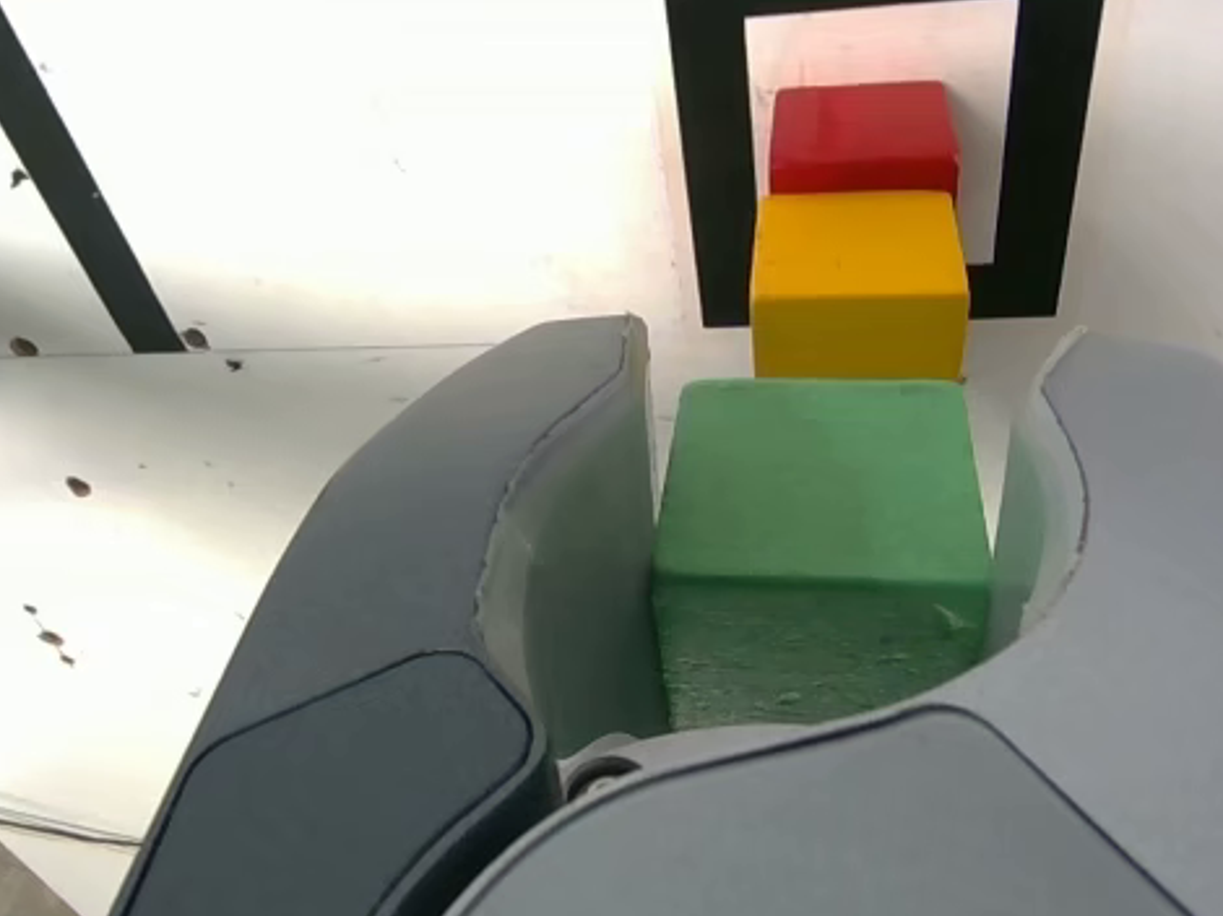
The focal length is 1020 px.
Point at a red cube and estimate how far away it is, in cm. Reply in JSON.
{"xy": [844, 139], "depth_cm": 22.2}
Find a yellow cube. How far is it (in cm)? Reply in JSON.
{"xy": [862, 277], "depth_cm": 19.1}
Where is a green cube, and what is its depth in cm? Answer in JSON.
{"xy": [820, 586], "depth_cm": 10.9}
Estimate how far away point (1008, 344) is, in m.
0.285
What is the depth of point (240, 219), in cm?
29.2
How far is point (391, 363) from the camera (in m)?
0.320
